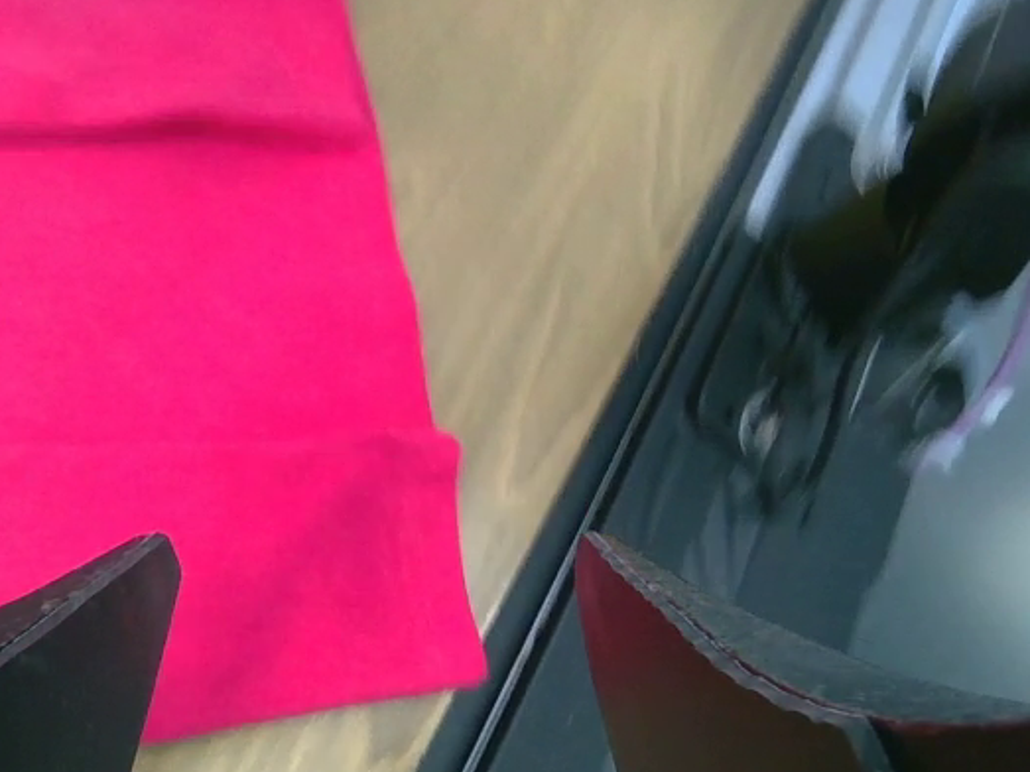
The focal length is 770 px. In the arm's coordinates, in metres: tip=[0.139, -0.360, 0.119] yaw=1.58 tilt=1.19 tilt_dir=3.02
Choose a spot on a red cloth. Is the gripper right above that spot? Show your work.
Red cloth: at (91, 306)
Spot straight below the gripper: (285, 605)
Error right in the picture ≈ -0.067 m
Error up in the picture ≈ 0.093 m
Picture right, in the arm's axes = (cos(yaw), sin(yaw)) = (cos(1.58), sin(1.58)) = (-0.009, 1.000)
Picture up, in the arm's axes = (-sin(yaw), cos(yaw)) = (-1.000, -0.009)
Move = error right × picture right + error up × picture up = -0.067 × (-0.009, 1.000) + 0.093 × (-1.000, -0.009) = (-0.092, -0.068) m
Goal = tip + move = (0.139, -0.360) + (-0.092, -0.068) = (0.047, -0.428) m
Distance to move = √((-0.092)² + (-0.068)²) = 0.114 m
Lined up (within 0.02 m)? 0.114 ≥ 0.02, so no
